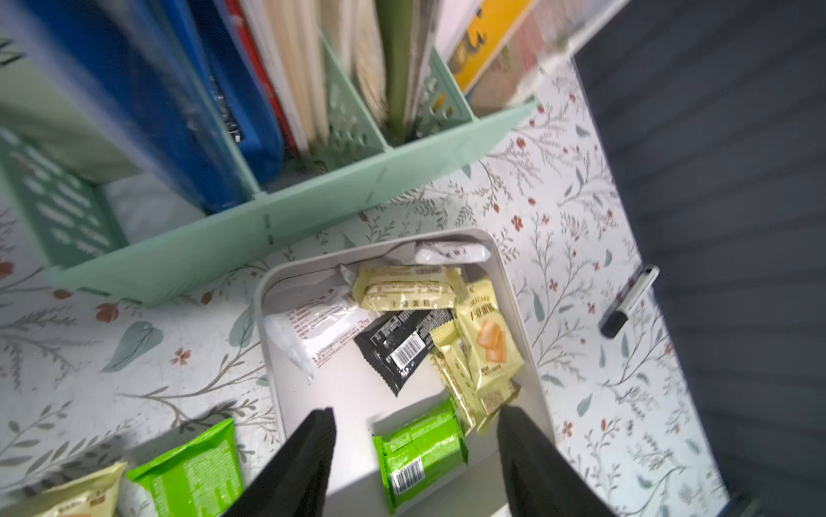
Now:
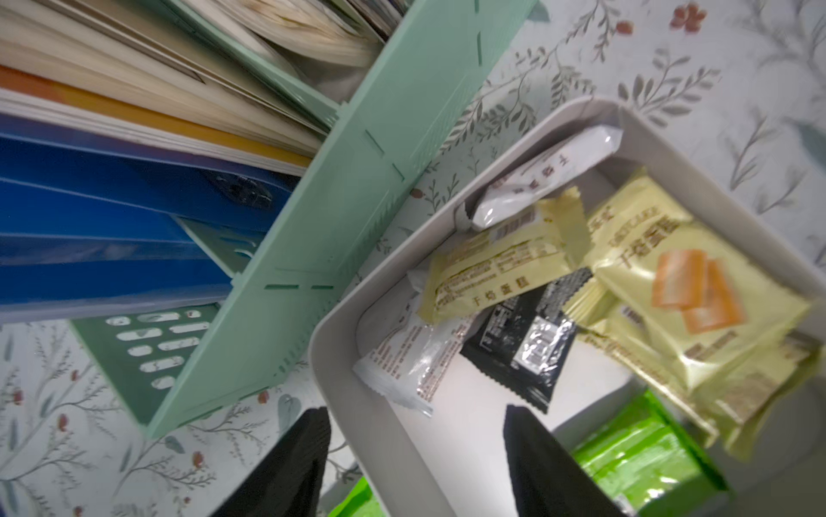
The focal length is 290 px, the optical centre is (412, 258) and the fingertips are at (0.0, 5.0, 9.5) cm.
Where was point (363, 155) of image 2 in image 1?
[371, 178]
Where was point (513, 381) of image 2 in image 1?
[383, 370]
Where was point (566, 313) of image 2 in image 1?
[431, 335]
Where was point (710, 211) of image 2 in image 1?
[506, 309]
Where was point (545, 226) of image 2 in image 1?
[447, 279]
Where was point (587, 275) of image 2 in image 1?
[448, 318]
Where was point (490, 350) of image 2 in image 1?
[375, 345]
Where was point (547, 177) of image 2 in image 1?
[456, 255]
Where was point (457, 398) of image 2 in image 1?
[340, 372]
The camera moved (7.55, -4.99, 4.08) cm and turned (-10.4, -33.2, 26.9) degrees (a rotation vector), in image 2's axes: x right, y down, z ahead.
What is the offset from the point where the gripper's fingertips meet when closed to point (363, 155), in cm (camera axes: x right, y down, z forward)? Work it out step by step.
Match in image 1: (371, 178)
Lens distortion: small
Corrected for the turn = (371, 178) rotated by (10.4, 33.2, -26.9) degrees = (493, 101)
Shift in x = 493 - 363 = 130 px
Pixels from centre = 493 - 412 = 81 px
Depth = (focal length × move right - pixels from centre × move ahead) / shift = (290 × 7.55 - 81 × 4.08) / 130 = (2189.5 - 330.48) / 130 = 1859.02 / 130 = 14.3 cm
Right of the camera ≈ -2.4 cm
Down from the camera ≈ -4.8 cm
Offset = (right, down, depth) - fingertips = (-2.4, -4.8, 14.3) - (0.0, 5.0, 9.5) = (-2.4, -9.8, 4.8) cm
Between the fingers? no
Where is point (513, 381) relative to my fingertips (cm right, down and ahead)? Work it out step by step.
Match in image 1: (383, 370)
Lens distortion: small
Corrected for the turn = (383, 370) rotated by (10.4, 33.2, -26.9) degrees = (604, 285)
Shift in y = 285 - 381 = -96 px
Pixels from centre = 285 - 258 = 27 px
Depth = (focal length × move down - pixels from centre × move ahead) / shift = (290 × (-4.99) - 27 × 4.08) / (-96) = (-1447.1 - 110.16) / (-96) = -1557.26 / (-96) = 16.2 cm
Right of the camera ≈ 5.7 cm
Down from the camera ≈ 6.5 cm
Offset = (right, down, depth) - fingertips = (5.7, 6.5, 16.2) - (0.0, 5.0, 9.5) = (5.7, 1.5, 6.7) cm
Between the fingers? no
